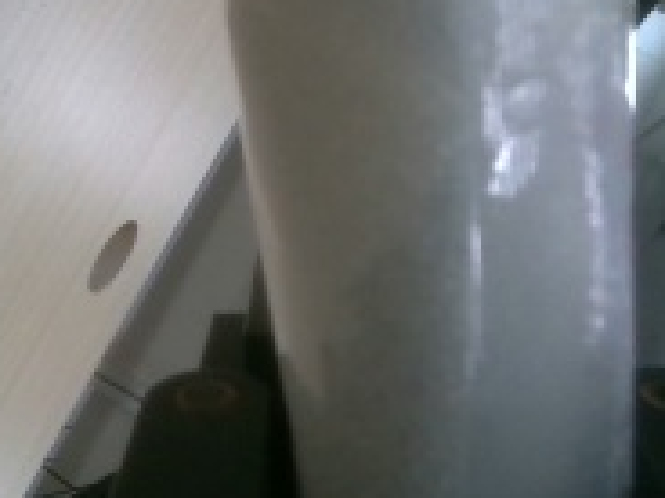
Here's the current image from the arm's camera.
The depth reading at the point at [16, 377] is 44.6 centimetres.
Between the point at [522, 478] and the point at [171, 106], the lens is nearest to the point at [522, 478].
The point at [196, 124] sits 51.6 centimetres from the camera.
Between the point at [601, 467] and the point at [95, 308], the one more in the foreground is the point at [601, 467].
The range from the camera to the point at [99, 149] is 39.2 centimetres.
